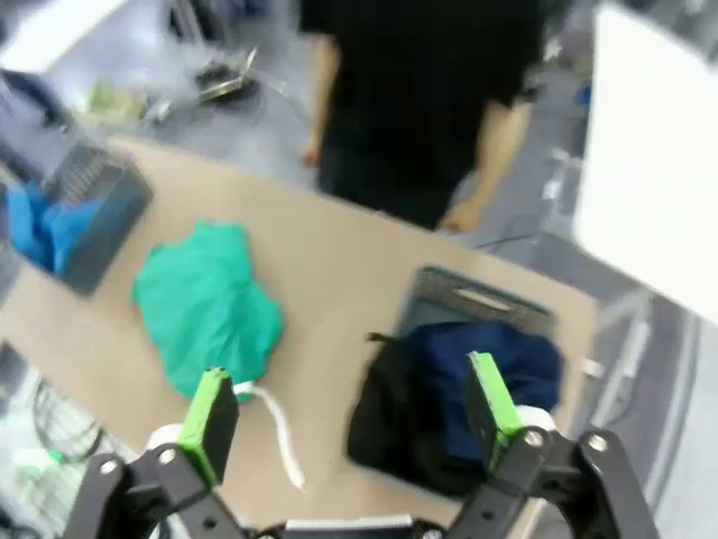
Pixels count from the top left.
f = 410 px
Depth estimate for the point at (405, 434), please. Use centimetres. 47.9 centimetres
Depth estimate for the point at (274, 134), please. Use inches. 78.6 inches
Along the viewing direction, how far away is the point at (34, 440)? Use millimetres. 703 millimetres
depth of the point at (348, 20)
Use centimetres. 60.4 centimetres
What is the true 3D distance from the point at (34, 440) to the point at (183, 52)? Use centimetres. 258.5 centimetres
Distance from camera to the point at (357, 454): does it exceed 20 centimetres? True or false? true
